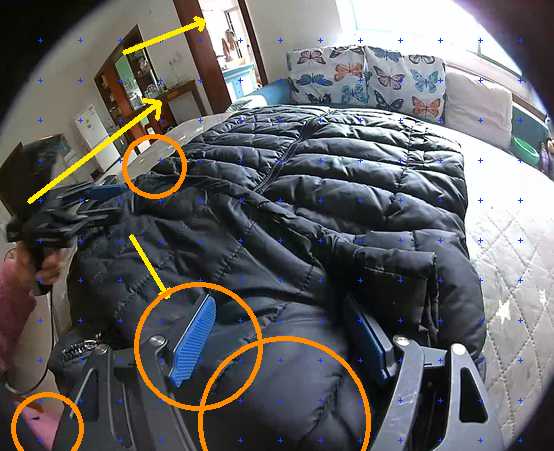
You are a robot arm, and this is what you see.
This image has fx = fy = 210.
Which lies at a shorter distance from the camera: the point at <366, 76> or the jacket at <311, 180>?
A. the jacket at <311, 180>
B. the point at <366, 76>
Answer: A.
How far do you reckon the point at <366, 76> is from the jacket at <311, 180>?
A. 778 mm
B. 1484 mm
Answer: B.
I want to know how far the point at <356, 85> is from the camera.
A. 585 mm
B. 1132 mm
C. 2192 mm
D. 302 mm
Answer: B.
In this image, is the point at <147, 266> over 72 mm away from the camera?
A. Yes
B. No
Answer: A.
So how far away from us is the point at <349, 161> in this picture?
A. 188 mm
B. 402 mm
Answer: A.
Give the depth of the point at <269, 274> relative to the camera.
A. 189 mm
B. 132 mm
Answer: B.
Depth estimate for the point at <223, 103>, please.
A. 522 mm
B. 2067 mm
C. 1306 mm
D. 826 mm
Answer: B.
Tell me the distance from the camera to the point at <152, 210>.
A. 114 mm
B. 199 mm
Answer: B.
